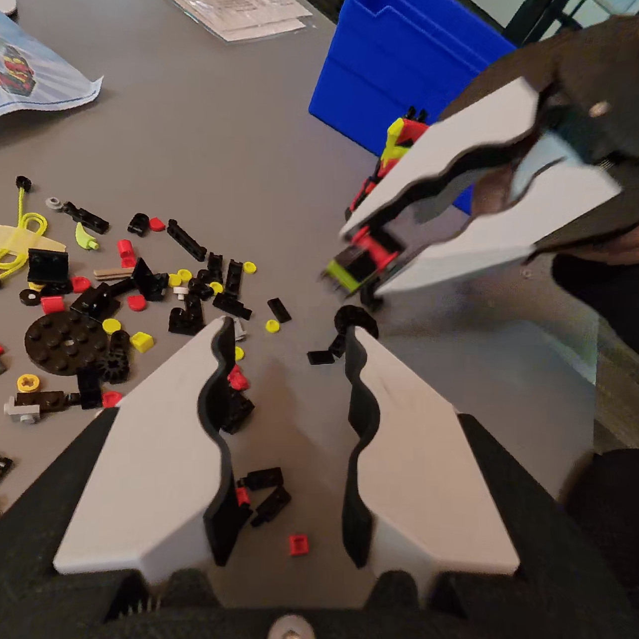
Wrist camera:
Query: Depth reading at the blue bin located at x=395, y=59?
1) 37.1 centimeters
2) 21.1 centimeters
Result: 1
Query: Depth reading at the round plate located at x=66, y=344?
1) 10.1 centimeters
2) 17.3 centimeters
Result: 2
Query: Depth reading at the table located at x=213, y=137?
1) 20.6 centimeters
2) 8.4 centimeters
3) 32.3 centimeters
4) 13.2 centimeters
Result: 3
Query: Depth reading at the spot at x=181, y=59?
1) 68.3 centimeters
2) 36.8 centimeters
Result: 2
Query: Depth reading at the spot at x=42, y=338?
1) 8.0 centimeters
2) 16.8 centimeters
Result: 2
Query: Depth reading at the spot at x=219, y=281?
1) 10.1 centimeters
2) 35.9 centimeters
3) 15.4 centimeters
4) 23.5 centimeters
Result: 4
